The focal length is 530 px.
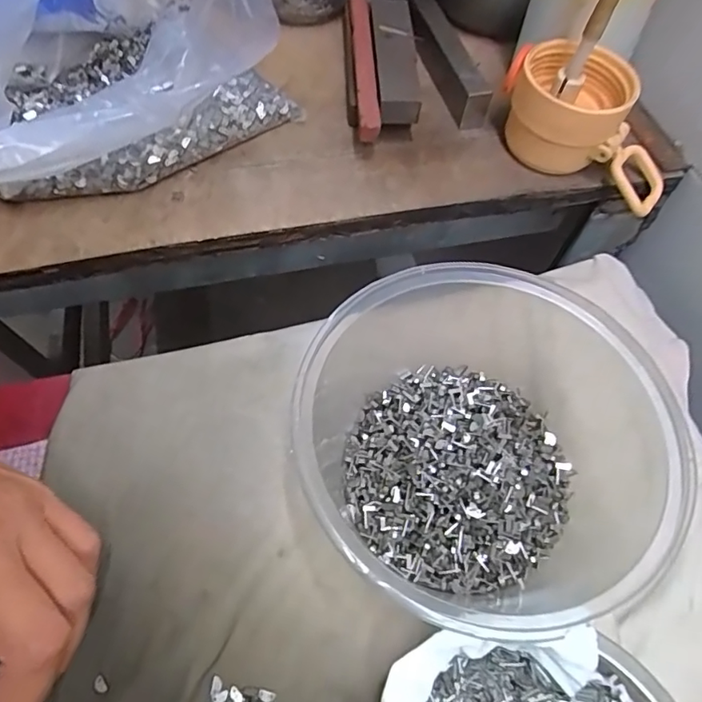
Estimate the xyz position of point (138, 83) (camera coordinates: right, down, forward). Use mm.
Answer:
(-111, -139, 278)

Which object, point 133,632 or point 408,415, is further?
point 408,415

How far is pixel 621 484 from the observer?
0.716ft

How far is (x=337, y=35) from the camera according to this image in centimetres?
39.7

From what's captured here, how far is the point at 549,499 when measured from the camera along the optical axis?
238 millimetres

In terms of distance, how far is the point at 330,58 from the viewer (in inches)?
15.04

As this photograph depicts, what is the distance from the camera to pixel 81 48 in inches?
13.29

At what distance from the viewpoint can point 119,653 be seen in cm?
20.9

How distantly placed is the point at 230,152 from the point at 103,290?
0.11m

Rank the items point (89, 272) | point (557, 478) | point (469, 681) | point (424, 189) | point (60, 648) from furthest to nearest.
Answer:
point (424, 189) > point (89, 272) > point (557, 478) > point (469, 681) > point (60, 648)

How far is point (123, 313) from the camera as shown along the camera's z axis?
435 mm

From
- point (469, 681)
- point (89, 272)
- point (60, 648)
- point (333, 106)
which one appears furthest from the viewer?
point (333, 106)

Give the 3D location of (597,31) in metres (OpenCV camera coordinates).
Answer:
(0.126, -0.163, 0.273)

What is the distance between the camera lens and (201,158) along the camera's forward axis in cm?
31.2

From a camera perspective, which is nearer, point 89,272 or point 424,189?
point 89,272

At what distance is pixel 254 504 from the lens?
0.24 meters

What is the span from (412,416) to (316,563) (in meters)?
0.08

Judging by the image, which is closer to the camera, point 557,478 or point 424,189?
point 557,478

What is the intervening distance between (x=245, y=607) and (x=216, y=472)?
6.1cm

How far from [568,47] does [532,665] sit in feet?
1.04

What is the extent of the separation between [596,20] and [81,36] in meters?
0.30

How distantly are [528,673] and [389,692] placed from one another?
0.06 m

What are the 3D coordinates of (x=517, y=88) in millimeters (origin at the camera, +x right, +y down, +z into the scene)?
(95, -150, 304)
